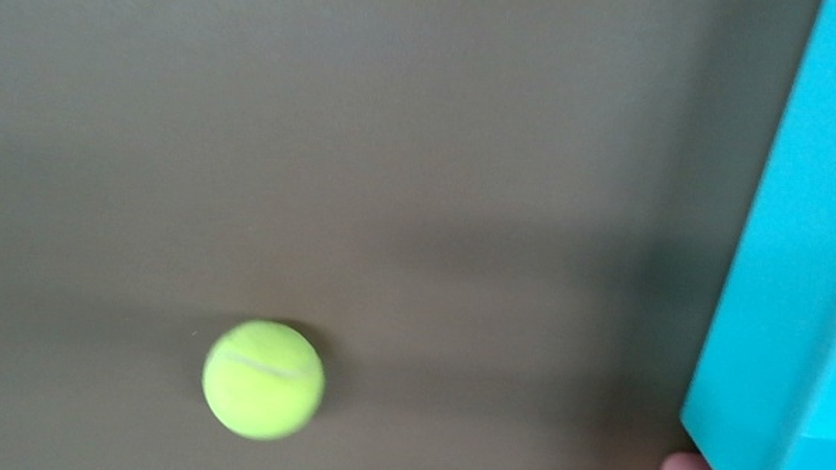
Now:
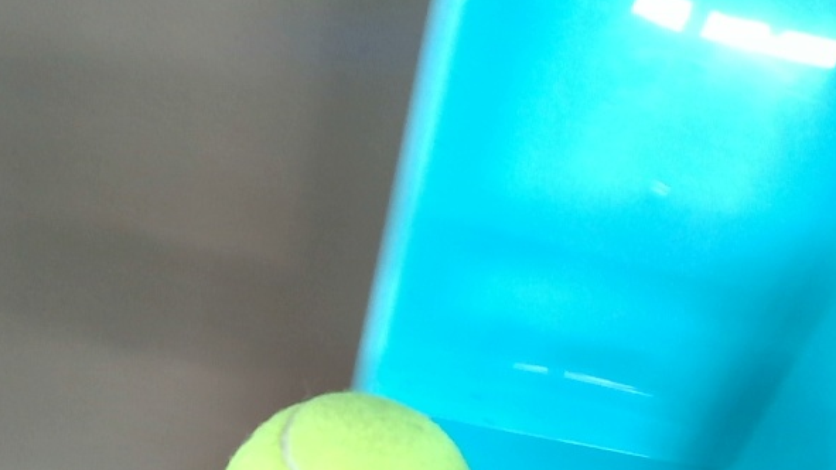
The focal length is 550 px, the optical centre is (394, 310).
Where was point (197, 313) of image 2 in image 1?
[526, 341]
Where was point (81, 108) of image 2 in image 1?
[462, 187]
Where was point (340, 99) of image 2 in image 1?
[661, 165]
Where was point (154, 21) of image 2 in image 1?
[529, 120]
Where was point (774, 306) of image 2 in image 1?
out of view
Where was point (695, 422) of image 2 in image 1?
out of view
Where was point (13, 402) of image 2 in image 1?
[358, 430]
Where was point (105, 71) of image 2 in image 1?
[486, 159]
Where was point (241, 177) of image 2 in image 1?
[578, 230]
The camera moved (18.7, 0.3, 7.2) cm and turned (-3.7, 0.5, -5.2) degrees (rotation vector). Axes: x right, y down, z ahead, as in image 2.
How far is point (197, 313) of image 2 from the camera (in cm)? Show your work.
In image 1: (526, 341)
Lens distortion: small
Without the rotation = (526, 341) rotated by (3.7, -0.5, 5.2) degrees = (519, 317)
Shift in x = 519 - 197 = 322 px
Pixels from centre = 519 - 394 = 125 px
Depth = (focal length · move right - pixels from centre · move ahead) / shift = (550 · 18.7 - 125 · 7.2) / 322 = (10285 - 900) / 322 = 9385 / 322 = 29.1 cm
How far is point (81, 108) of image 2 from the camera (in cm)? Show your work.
In image 1: (462, 187)
Lens distortion: small
Without the rotation = (462, 187) rotated by (3.7, -0.5, 5.2) degrees = (471, 156)
Shift in x = 471 - 81 = 390 px
Pixels from centre = 471 - 394 = 77 px
Depth = (focal length · move right - pixels from centre · move ahead) / shift = (550 · 18.7 - 77 · 7.2) / 390 = (10285 - 554.4) / 390 = 9730.6 / 390 = 25.0 cm
